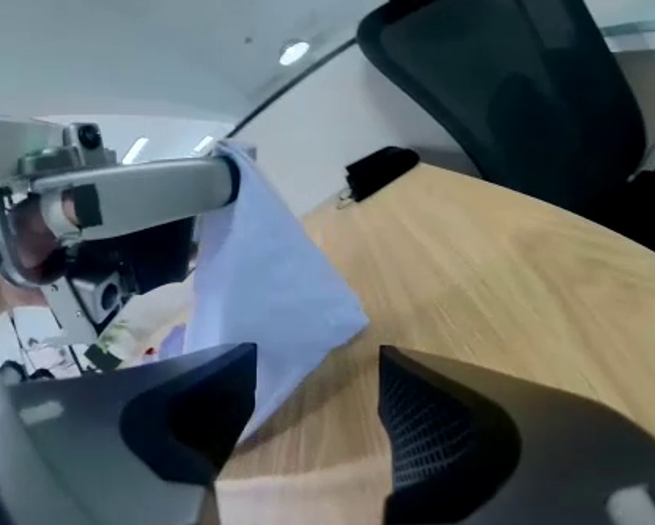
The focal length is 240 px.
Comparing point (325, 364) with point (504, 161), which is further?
point (504, 161)

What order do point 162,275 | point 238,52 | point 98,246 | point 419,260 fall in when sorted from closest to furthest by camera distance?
point 98,246, point 162,275, point 419,260, point 238,52

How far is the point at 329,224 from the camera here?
390 mm

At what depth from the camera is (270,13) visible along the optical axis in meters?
2.71

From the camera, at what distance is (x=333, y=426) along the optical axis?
128mm

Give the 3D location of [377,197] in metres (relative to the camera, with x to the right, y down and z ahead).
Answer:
(0.076, -0.097, 0.347)

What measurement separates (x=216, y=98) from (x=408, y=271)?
4518 millimetres

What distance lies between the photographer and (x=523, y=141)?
1.029 feet

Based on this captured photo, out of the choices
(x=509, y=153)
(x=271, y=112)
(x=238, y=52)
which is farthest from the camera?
(x=238, y=52)

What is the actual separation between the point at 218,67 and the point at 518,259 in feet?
17.28

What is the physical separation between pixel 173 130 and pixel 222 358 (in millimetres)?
5804

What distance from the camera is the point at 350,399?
0.14 metres

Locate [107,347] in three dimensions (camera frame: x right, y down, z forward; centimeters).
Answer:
(-68.1, 29.0, 57.5)

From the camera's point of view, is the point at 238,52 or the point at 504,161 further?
the point at 238,52

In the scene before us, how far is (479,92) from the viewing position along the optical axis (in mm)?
305

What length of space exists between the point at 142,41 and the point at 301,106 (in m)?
3.23

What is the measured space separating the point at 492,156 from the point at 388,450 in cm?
43.9

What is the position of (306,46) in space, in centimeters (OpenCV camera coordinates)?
(-30.9, -330.7, 279.6)

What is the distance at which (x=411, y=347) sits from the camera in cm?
13.8

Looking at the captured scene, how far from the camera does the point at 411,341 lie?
14.2 centimetres

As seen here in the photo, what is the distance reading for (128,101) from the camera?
1368 mm

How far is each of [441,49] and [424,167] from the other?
230 mm

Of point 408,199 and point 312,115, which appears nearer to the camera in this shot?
point 408,199
